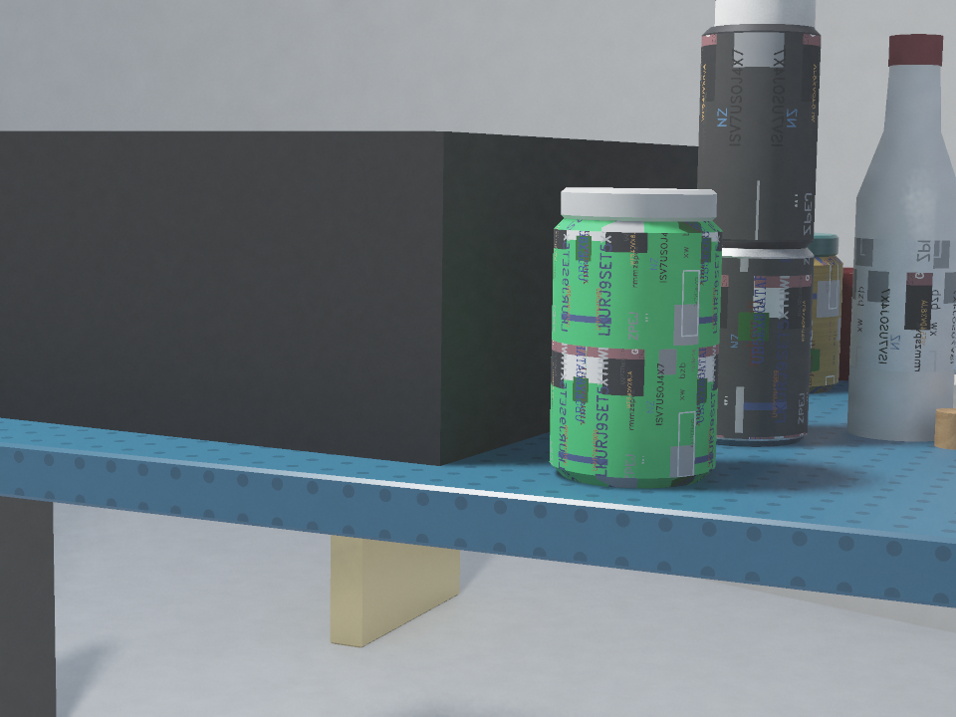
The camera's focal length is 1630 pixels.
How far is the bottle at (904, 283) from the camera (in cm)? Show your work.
Real size ≈ 23.1 cm
Edges: (899, 441), (914, 34)
Size in pixels = √((914 - 899)² + (441 - 34)²) = 407 px
Distance = focal length × real size / size in pixels = 1630 × 23.1 / 407 = 92.5 cm
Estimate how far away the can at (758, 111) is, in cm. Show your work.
Real size ≈ 12.1 cm
Edges: (755, 248), (761, 24)
Size in pixels = √((761 - 755)² + (248 - 24)²) = 224 px
Distance = focal length × real size / size in pixels = 1630 × 12.1 / 224 = 88.0 cm
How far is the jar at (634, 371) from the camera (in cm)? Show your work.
Real size ≈ 14.2 cm
Edges: (632, 487), (639, 189)
Size in pixels = √((639 - 632)² + (487 - 189)²) = 298 px
Distance = focal length × real size / size in pixels = 1630 × 14.2 / 298 = 77.7 cm
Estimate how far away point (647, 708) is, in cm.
286.5
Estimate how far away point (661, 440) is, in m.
0.774
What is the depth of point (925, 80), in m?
0.923
